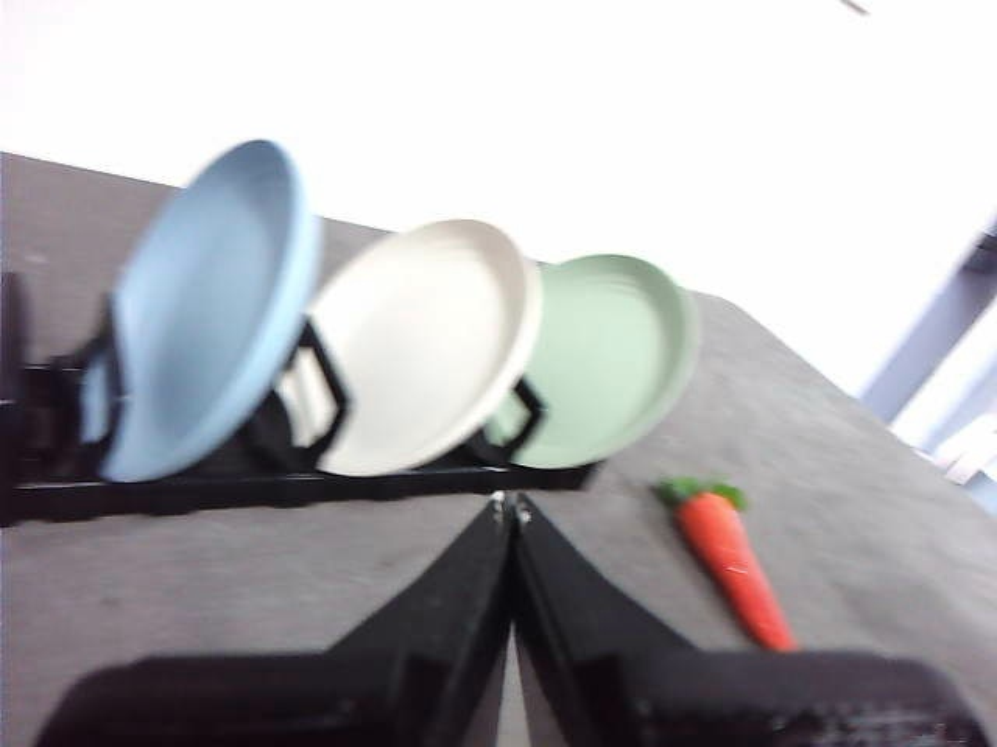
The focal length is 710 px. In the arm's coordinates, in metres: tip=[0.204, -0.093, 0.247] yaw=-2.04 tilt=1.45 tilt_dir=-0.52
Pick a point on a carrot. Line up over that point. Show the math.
Carrot: at (732, 559)
Spot straight below the gripper: below the image
Offset right in the image ≈ 0.261 m
Offset up in the image ≈ 0.301 m
Image right, in the arm's axes = (cos(yaw), sin(yaw)) = (cos(-2.04), sin(-2.04)) = (-0.452, -0.892)
Image up, in the arm's axes = (-sin(yaw), cos(yaw)) = (0.892, -0.452)
Move = offset right × image right + offset up × image up = 0.261 × (-0.452, -0.892) + 0.301 × (0.892, -0.452) = (0.151, -0.369) m
Goal = tip + move = (0.204, -0.093) + (0.151, -0.369) = (0.355, -0.462) m
Length of the move = √(0.151² + (-0.369)²) = 0.399 m
Already lined up (within 0.02 m)? 0.399 ≥ 0.02, so no
